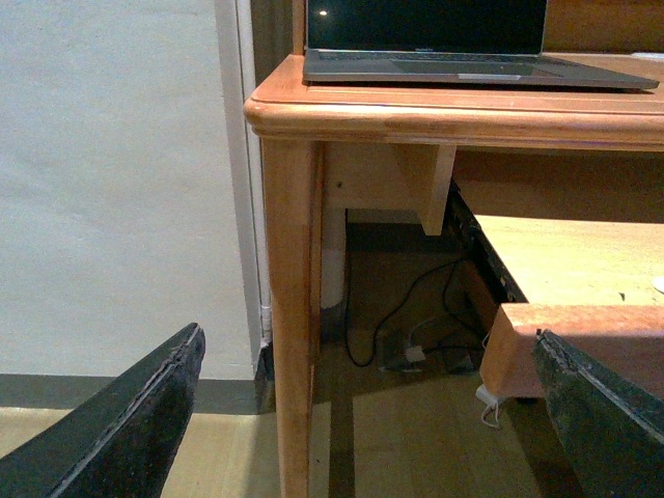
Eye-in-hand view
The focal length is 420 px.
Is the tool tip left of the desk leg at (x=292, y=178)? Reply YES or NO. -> NO
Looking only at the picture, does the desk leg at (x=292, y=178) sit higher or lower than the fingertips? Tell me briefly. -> In the picture, the desk leg at (x=292, y=178) appears higher than the fingertips.
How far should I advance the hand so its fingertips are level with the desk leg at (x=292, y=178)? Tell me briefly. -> About 0.233 metres.
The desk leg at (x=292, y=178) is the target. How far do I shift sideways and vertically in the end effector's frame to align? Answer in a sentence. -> It's 0.039 metres to the left and 0.041 metres down in the gripper's frame.
